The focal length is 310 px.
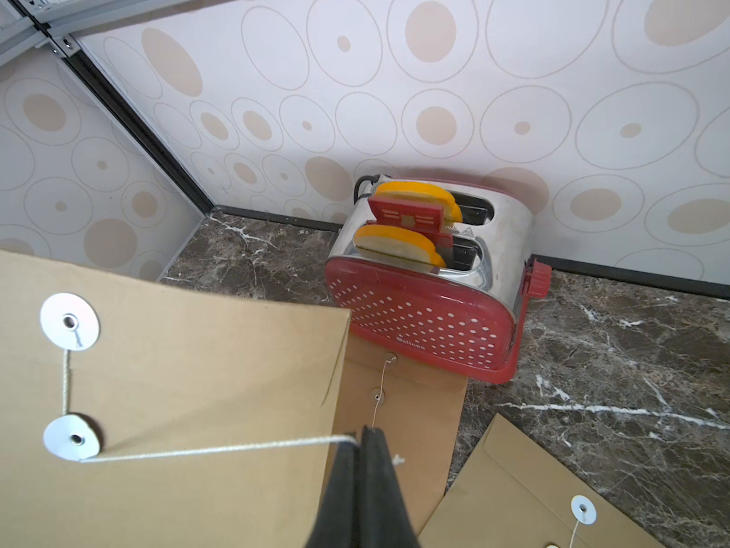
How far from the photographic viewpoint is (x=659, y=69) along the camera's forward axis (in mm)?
300

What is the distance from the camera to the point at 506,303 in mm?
316

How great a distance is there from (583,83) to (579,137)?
0.064 metres

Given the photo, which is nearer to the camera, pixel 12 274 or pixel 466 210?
pixel 12 274

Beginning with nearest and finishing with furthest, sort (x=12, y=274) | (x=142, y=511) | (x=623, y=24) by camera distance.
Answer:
1. (x=12, y=274)
2. (x=142, y=511)
3. (x=623, y=24)

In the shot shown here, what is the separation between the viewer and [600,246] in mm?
488

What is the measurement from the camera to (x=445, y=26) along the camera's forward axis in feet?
1.107

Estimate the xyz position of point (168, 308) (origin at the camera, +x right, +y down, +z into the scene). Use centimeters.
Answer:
(-8.3, 1.3, 12.7)

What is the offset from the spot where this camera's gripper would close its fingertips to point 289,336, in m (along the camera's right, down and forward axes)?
(-0.032, -0.025, 0.035)

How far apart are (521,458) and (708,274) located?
0.378 m

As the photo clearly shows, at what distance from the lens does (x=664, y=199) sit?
15.58 inches

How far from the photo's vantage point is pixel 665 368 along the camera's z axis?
0.402m

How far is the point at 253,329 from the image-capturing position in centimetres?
12.9

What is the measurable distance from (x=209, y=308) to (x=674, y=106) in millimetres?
462

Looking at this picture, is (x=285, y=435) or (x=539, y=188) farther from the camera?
(x=539, y=188)

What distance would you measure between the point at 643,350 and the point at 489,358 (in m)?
0.224

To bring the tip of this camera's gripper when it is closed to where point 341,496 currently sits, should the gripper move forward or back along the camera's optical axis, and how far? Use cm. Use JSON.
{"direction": "back", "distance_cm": 2.7}

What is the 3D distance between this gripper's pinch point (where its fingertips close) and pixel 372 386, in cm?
39.6

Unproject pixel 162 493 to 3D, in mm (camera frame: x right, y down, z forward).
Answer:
(-98, 98, 146)

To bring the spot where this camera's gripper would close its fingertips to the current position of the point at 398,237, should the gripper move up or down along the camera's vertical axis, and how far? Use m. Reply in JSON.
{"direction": "up", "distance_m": 0.086}

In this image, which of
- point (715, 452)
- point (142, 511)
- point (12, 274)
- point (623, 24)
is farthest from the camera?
point (715, 452)

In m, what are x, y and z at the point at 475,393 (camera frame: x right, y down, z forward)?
(0.158, 0.159, 0.440)

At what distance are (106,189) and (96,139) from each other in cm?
9.5

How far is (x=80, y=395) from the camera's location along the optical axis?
13.7 cm

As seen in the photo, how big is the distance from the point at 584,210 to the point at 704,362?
0.230m

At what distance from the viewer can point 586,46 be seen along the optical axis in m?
0.307

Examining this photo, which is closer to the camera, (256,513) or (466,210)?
(256,513)
